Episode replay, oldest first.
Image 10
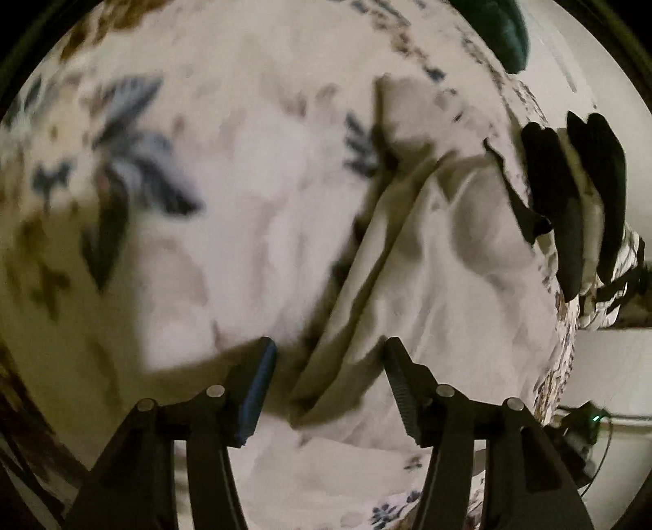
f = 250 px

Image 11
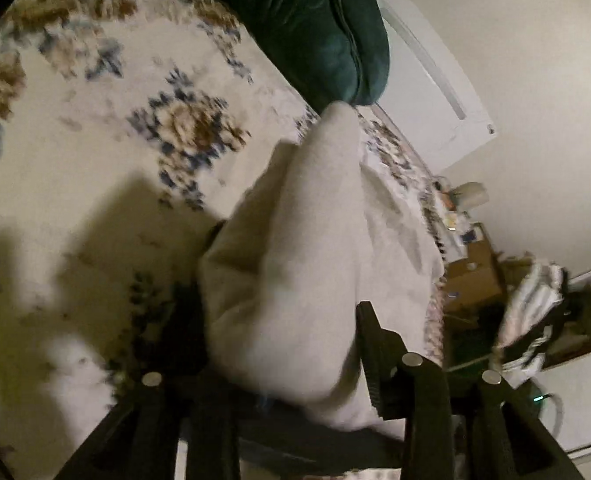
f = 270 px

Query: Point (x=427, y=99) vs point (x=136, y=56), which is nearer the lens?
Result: point (x=136, y=56)
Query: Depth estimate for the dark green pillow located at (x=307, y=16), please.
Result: Approximately 55.1 centimetres.
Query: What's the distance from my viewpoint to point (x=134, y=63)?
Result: I'd estimate 34.0 centimetres.
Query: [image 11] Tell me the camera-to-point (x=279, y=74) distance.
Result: Somewhere near 63.3 centimetres.
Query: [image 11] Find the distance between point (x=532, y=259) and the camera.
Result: Maybe 126.5 centimetres.
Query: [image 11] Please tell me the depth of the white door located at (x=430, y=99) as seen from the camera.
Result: Roughly 107.3 centimetres.
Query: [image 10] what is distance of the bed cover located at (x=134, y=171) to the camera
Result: The bed cover located at (x=134, y=171) sits about 8.3 centimetres away.
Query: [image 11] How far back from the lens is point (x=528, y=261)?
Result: The camera is 127.5 centimetres from point (x=528, y=261).
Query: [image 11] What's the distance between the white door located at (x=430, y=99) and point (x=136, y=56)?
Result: Just about 126.0 centimetres.
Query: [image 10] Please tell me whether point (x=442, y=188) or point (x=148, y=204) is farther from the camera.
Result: Point (x=442, y=188) lies farther out.
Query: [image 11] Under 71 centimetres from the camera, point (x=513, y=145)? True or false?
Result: false
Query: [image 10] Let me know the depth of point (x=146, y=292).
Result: I'd estimate 8.9 centimetres.
